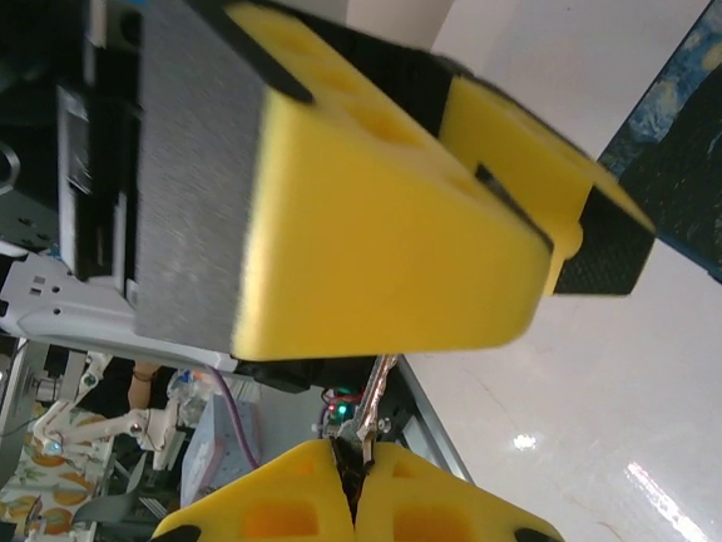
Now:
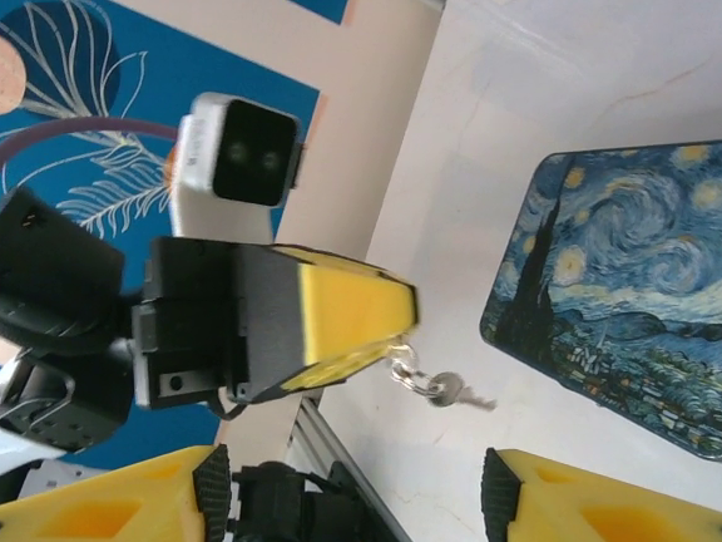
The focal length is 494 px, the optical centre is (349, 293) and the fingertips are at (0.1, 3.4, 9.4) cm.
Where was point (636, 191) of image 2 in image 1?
out of view
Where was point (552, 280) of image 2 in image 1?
out of view
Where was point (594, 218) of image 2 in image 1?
out of view
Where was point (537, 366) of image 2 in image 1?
[678, 247]
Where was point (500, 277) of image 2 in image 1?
[645, 106]
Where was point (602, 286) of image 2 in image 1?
out of view
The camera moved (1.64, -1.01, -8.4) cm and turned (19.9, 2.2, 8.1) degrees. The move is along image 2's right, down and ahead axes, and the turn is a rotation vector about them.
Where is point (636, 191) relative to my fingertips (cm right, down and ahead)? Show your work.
Same point in image 1: out of view, so can't triangulate
Depth ≈ 24.5 cm
Right of the camera ≈ 14.4 cm
Down from the camera ≈ -5.1 cm
Offset = (right, down, depth) − fingertips = (14.4, -5.1, 24.5) − (0.1, 3.4, 9.4) = (14.3, -8.5, 15.1) cm
Between the fingers? no
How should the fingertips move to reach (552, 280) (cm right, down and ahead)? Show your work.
Same point in image 1: out of view, so can't triangulate
Depth ≈ 28.3 cm
Right of the camera = (x − centre x) × depth / focal length = (552 − 349) × 28.3 / 494 = 11.6 cm
Down from the camera = (y − centre y) × depth / focal length = (280 − 293) × 28.3 / 494 = -0.7 cm
Offset = (right, down, depth) − fingertips = (11.6, -0.7, 28.3) − (0.1, 3.4, 9.4) = (11.5, -4.1, 18.9) cm
Between the fingers? no
